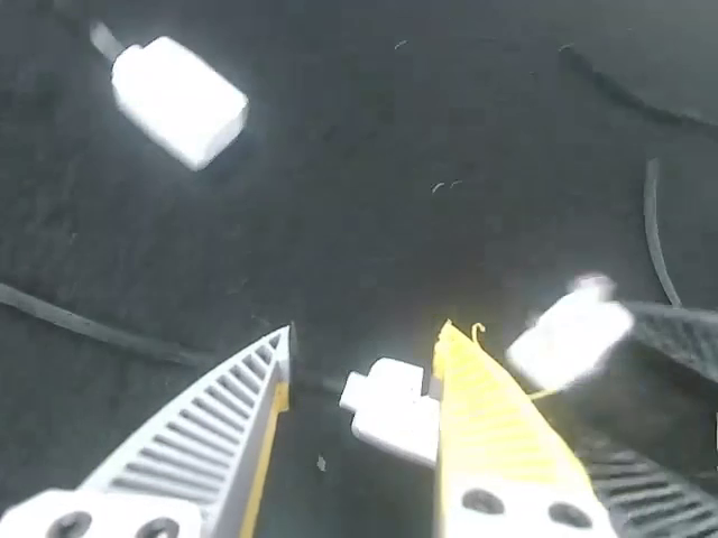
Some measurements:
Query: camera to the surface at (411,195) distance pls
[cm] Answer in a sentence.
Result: Seen from the camera, the surface at (411,195) lies at a depth of 24.3 cm.
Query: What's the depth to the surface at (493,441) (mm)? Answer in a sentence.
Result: The camera is separated from the surface at (493,441) by 88 mm.
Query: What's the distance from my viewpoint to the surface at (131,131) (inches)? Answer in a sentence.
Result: The distance between the lens and the surface at (131,131) is 8.6 in.
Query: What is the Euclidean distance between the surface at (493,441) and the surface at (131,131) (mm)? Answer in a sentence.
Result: From the surface at (493,441) to the surface at (131,131) it is 194 mm.
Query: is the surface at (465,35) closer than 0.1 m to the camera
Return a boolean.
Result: False
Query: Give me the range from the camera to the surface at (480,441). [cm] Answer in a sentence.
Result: The distance between the lens and the surface at (480,441) is 8.9 cm.
